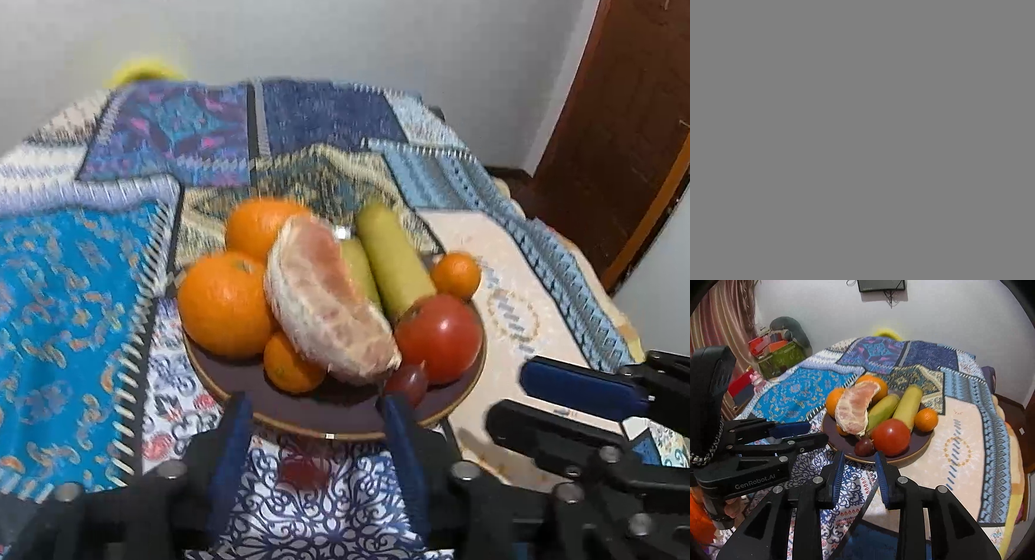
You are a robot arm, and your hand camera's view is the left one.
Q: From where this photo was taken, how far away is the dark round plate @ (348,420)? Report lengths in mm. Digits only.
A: 169
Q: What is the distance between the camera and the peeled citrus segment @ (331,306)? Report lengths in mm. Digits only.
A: 161
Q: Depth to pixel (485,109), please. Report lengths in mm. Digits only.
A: 1613
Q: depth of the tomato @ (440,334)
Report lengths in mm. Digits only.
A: 181
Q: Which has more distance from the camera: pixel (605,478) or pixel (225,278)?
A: pixel (225,278)
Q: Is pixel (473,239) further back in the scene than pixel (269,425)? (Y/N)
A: Y.
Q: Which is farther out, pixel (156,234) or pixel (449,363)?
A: pixel (156,234)
